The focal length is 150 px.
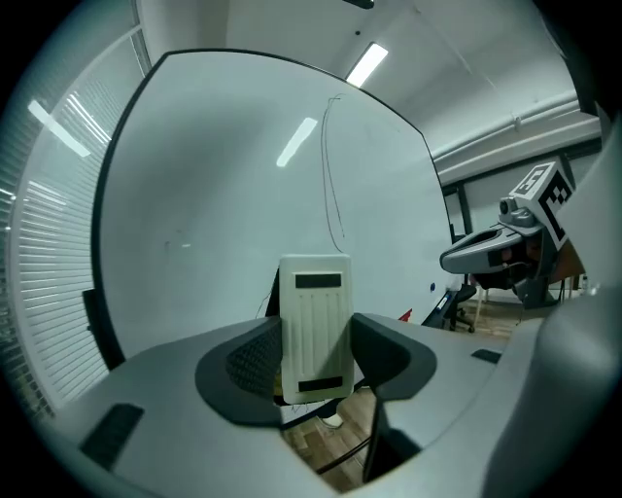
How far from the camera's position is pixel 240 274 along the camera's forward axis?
18.7cm

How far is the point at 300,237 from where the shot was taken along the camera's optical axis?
0.23 m

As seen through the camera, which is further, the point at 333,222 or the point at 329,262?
the point at 333,222

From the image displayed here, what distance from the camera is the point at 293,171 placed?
23.8 centimetres

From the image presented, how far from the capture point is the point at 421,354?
4.3cm

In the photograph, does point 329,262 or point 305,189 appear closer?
point 329,262

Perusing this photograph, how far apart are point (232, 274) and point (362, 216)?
10.49 inches

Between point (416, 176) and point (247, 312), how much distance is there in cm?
69.4

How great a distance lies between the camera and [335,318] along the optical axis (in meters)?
0.09

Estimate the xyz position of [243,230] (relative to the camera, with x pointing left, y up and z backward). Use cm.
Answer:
(9.6, 2.4, -19.5)

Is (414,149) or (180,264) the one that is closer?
(180,264)

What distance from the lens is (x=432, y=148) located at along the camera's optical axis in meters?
1.44

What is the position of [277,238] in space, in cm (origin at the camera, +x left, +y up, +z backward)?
(5.2, 1.2, -21.6)

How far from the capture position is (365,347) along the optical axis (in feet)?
0.24

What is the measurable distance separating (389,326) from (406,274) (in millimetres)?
375

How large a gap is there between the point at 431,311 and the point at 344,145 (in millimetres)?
621

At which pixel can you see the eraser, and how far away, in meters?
[316,327], 0.090 meters

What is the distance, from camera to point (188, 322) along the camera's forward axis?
146 mm
